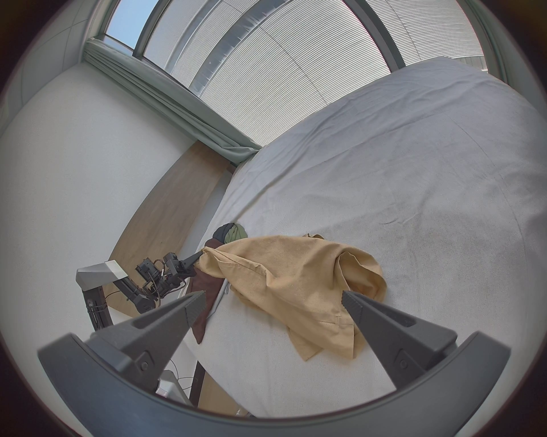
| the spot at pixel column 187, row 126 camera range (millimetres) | 1033 |
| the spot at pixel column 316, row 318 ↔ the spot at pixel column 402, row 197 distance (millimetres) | 278 |
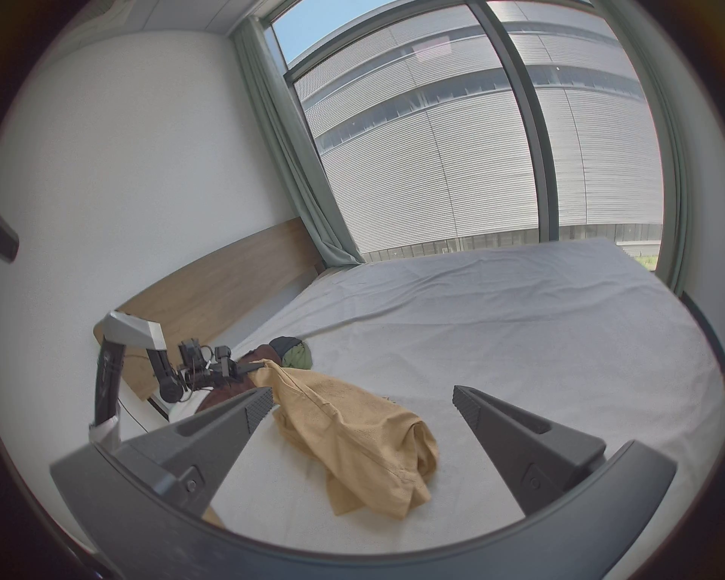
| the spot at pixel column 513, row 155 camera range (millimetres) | 801 |
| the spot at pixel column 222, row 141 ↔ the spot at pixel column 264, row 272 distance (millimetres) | 965 |
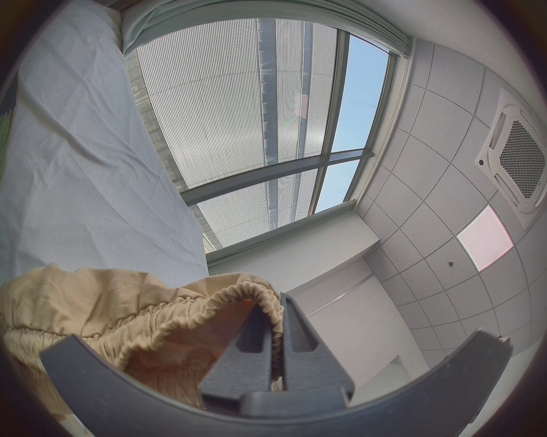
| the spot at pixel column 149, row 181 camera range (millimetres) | 648 |
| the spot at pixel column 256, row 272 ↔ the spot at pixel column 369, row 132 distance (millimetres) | 2629 |
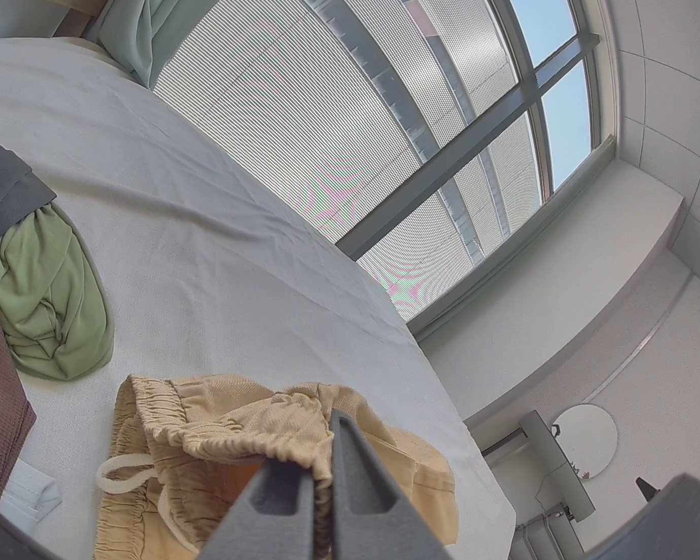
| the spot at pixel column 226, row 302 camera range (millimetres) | 336 |
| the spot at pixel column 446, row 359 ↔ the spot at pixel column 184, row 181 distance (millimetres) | 2109 |
